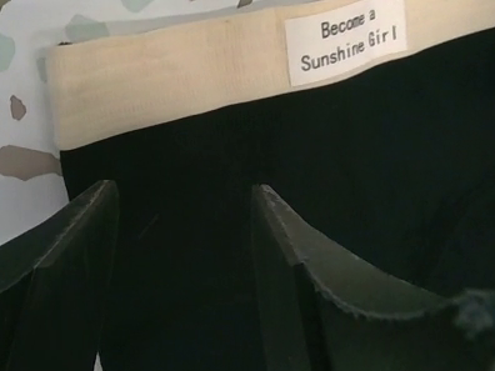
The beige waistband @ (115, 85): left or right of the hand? Left.
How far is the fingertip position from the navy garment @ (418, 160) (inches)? My estimate: 5.7 inches.
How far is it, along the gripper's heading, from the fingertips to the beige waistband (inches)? Approx. 1.8 inches.
